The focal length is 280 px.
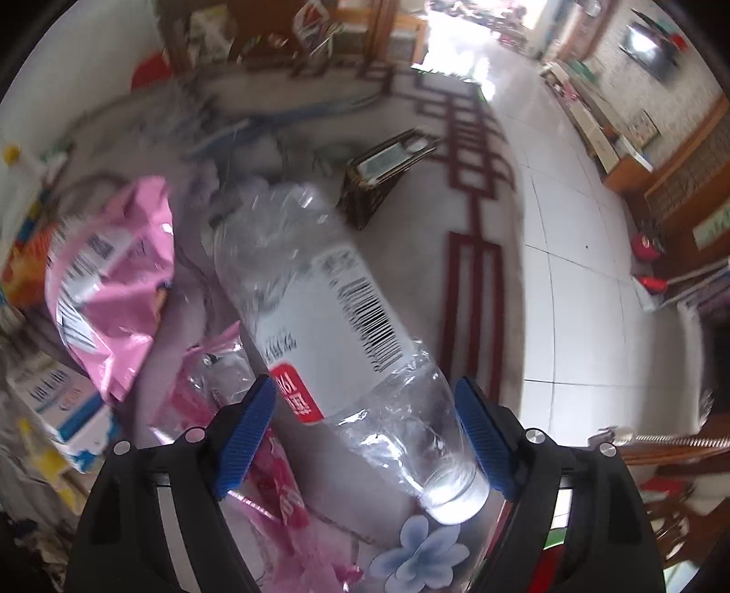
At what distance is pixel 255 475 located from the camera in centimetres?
11.2

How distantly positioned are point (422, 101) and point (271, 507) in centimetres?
34.2

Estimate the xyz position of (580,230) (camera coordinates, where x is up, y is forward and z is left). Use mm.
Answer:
(417, 1152, -1162)

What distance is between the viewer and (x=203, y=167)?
0.589 ft

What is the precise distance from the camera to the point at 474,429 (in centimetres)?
8.5

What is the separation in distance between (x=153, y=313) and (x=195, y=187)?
0.104 metres

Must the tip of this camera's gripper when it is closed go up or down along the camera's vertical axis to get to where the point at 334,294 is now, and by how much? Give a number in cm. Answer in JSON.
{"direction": "up", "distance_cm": 4.1}

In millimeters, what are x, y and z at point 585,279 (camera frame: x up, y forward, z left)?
(135, 1053, -1066)

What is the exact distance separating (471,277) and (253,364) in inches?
5.28

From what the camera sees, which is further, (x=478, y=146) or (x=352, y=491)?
(x=478, y=146)

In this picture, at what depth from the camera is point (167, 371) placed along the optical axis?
13.1 cm

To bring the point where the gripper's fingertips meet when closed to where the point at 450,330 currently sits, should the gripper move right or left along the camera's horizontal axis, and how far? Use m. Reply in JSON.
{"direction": "right", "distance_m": 0.046}

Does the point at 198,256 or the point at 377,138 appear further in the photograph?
the point at 377,138

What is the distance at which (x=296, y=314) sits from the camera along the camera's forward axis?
0.093 meters

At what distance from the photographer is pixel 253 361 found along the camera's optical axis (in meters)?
0.136

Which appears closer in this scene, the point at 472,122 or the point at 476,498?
the point at 476,498

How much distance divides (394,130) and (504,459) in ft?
0.774

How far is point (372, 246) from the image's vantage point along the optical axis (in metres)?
0.163

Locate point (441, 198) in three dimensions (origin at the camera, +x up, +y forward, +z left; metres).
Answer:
(0.075, 0.179, -0.053)

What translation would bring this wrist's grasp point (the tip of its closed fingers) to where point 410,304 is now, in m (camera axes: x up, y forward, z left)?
(0.038, 0.024, -0.023)

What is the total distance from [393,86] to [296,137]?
13.5 centimetres

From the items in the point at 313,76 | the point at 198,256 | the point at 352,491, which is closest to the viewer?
the point at 352,491

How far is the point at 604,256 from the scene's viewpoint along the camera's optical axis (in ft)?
3.667

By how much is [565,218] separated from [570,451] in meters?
1.582

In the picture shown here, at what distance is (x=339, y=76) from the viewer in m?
0.232

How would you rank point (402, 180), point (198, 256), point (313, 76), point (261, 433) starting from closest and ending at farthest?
point (261, 433) < point (198, 256) < point (402, 180) < point (313, 76)

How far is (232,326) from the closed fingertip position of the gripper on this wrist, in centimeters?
7.4
